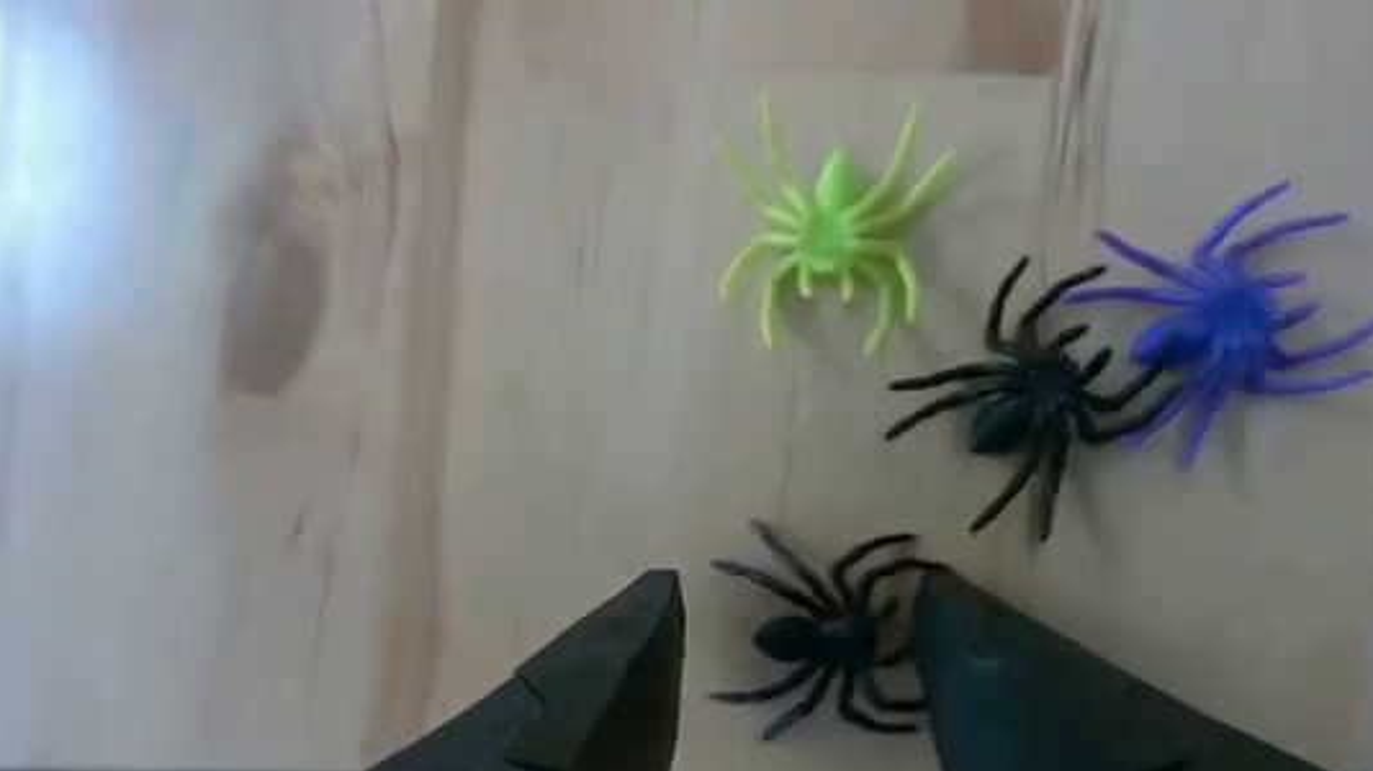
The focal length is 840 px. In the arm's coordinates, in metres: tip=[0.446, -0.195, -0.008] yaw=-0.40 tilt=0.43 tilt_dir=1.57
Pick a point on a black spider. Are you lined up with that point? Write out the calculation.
Black spider: pixel (821, 633)
Where the gripper would land: (813, 613)
Offset right in the image ≈ 0.000 m
Offset up in the image ≈ -0.003 m
Image right, in the arm's axes = (cos(yaw), sin(yaw)) = (cos(-0.40), sin(-0.40)) = (0.921, -0.389)
Image up, in the arm's axes = (-sin(yaw), cos(yaw)) = (0.389, 0.921)
Move = offset right * image right + offset up * image up = 0.000 * (0.921, -0.389) + (-0.003) * (0.389, 0.921) = (-0.001, -0.003) m
Goal = tip + move = (0.446, -0.195) + (-0.001, -0.003) = (0.445, -0.198) m
Length of the move = sqrt((-0.001)^2 + (-0.003)^2) = 0.003 m
Lined up (within 0.02 m)? 0.003 < 0.02, so yes
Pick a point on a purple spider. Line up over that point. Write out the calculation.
Purple spider: pixel (1220, 317)
Where the gripper would land: (813, 613)
Offset right in the image ≈ 0.050 m
Offset up in the image ≈ 0.036 m
Image right, in the arm's axes = (cos(yaw), sin(yaw)) = (cos(-0.40), sin(-0.40)) = (0.921, -0.389)
Image up, in the arm's axes = (-sin(yaw), cos(yaw)) = (0.389, 0.921)
Move = offset right * image right + offset up * image up = 0.050 * (0.921, -0.389) + 0.036 * (0.389, 0.921) = (0.060, 0.014) m
Goal = tip + move = (0.446, -0.195) + (0.060, 0.014) = (0.506, -0.181) m
Length of the move = sqrt(0.060^2 + 0.014^2) = 0.062 m
Lined up before moving (within 0.02 m)? 0.062 >= 0.02, so no
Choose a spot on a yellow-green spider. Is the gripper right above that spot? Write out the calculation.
Yellow-green spider: pixel (831, 235)
Where the gripper would land: (813, 613)
Offset right in the image ≈ 0.003 m
Offset up in the image ≈ 0.050 m
Image right, in the arm's axes = (cos(yaw), sin(yaw)) = (cos(-0.40), sin(-0.40)) = (0.921, -0.389)
Image up, in the arm's axes = (-sin(yaw), cos(yaw)) = (0.389, 0.921)
Move = offset right * image right + offset up * image up = 0.003 * (0.921, -0.389) + 0.050 * (0.389, 0.921) = (0.022, 0.045) m
Goal = tip + move = (0.446, -0.195) + (0.022, 0.045) = (0.468, -0.150) m
Length of the move = sqrt(0.022^2 + 0.045^2) = 0.050 m
Lined up (within 0.02 m)? 0.050 >= 0.02, so no
